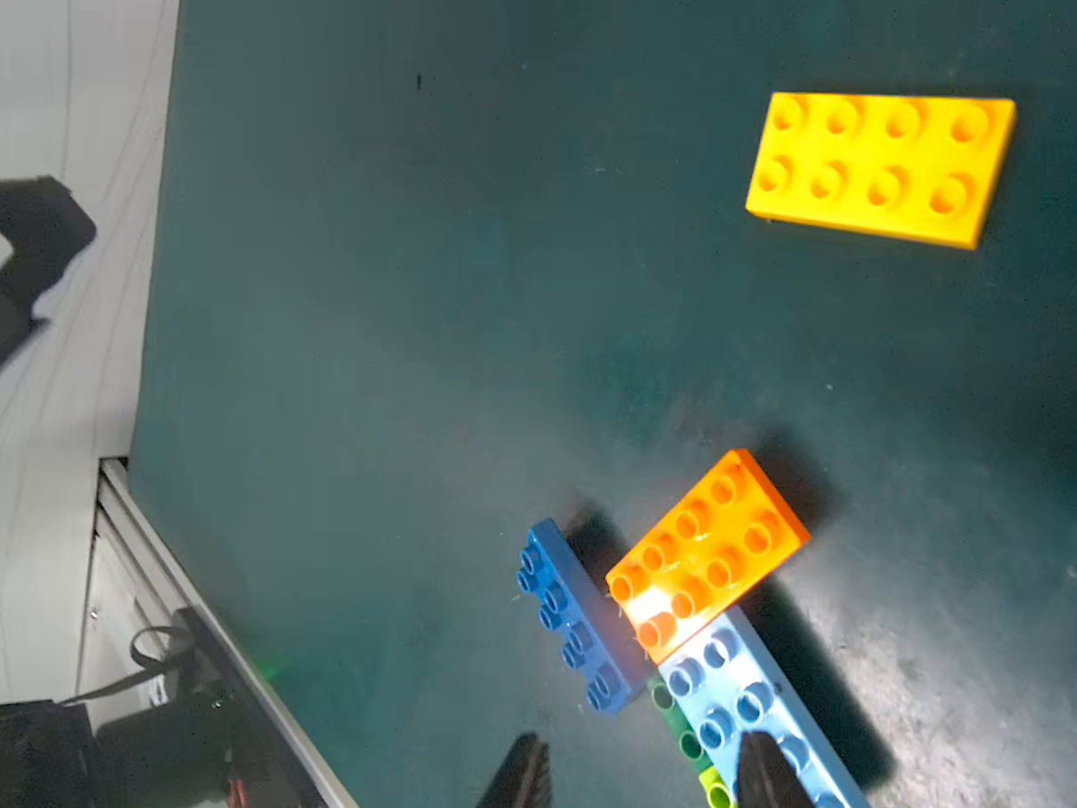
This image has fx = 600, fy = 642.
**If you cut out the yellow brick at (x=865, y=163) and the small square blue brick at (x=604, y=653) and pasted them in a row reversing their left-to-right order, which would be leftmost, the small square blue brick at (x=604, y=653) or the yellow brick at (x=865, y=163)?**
the yellow brick

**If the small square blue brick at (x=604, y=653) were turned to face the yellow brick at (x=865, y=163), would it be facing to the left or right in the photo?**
right

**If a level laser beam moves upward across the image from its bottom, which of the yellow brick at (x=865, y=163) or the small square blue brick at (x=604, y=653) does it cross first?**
the small square blue brick

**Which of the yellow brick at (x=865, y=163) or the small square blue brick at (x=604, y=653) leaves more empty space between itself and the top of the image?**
the small square blue brick

